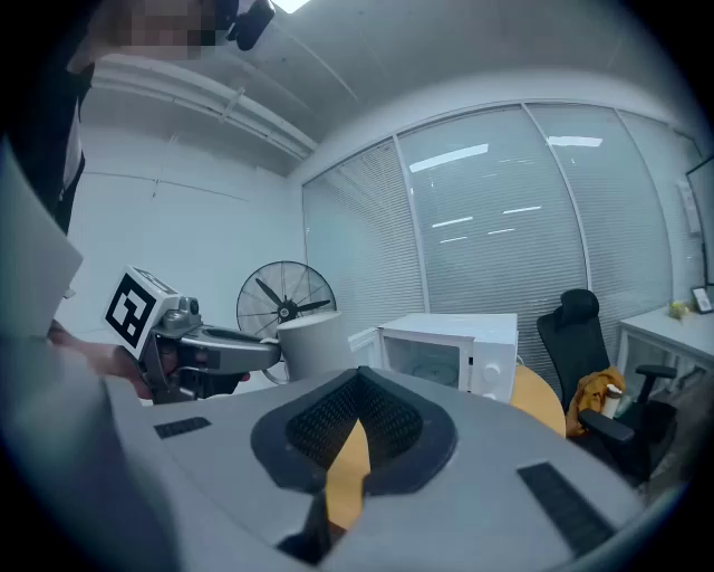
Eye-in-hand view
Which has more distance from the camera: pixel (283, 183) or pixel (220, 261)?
pixel (283, 183)
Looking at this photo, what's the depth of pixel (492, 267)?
84.8 cm
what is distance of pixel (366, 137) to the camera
122.7 cm
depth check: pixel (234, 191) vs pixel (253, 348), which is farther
pixel (234, 191)
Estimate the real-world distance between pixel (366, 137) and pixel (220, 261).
165.2 cm
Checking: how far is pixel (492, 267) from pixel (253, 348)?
115.6 cm
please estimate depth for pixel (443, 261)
100.1 cm
